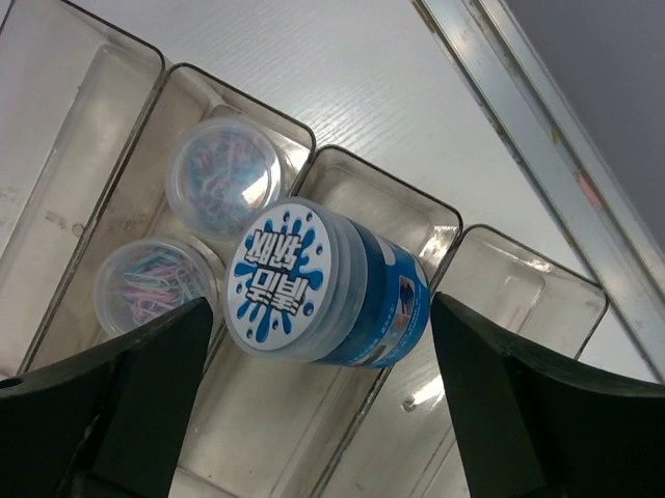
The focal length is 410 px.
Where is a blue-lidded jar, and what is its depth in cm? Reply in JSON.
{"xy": [322, 291], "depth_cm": 14.2}
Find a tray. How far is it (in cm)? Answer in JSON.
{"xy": [500, 277], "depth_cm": 25.2}
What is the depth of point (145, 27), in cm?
24.6
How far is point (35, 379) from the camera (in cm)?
7.8
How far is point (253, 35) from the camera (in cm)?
24.6
